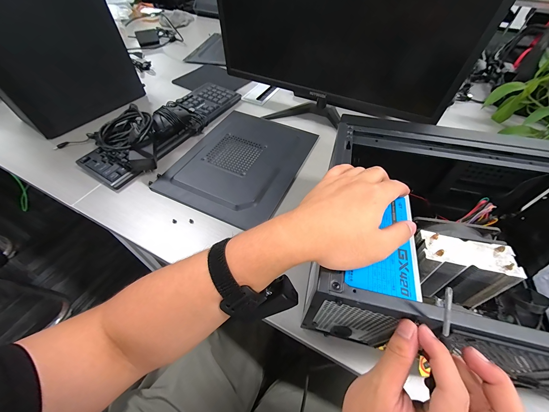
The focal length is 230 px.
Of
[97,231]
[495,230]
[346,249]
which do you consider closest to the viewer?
[346,249]

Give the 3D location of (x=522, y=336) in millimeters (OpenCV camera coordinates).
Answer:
(193, 102, 180)

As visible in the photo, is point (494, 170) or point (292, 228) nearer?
point (292, 228)

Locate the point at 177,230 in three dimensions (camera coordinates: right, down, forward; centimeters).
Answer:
(-18.4, 4.7, 43.8)

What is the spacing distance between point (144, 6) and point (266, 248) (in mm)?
1716

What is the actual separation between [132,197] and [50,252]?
110.2cm

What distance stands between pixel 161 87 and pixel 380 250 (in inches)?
34.32

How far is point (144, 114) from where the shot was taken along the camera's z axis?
0.539m

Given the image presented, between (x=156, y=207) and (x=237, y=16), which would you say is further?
(x=237, y=16)

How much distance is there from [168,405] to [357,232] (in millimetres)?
425

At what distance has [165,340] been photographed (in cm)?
21.9

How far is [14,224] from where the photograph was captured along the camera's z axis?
1212 millimetres

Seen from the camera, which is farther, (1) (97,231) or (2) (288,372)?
(1) (97,231)

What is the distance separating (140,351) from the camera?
0.224m

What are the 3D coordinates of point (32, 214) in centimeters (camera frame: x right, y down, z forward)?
(-134.1, 4.5, 127.9)

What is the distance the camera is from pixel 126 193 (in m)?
0.485

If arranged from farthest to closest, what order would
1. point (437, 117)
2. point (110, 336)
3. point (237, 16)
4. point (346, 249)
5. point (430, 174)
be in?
point (237, 16) > point (437, 117) > point (430, 174) > point (110, 336) > point (346, 249)

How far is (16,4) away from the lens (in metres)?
0.488

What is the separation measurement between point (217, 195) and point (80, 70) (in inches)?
29.30

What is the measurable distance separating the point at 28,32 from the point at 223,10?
49.3 cm

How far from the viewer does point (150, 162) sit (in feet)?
1.596

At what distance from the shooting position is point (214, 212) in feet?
1.499

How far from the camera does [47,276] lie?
110.3 cm
